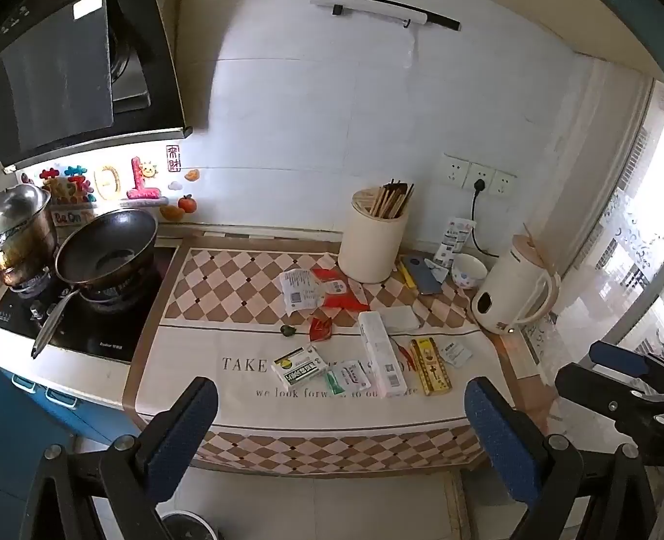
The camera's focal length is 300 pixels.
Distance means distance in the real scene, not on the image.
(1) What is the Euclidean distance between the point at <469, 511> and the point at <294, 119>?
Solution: 61.5 inches
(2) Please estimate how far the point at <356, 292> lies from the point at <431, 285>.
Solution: 8.3 inches
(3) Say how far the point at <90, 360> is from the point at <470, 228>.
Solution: 41.1 inches
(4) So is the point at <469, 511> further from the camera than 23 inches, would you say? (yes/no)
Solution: yes
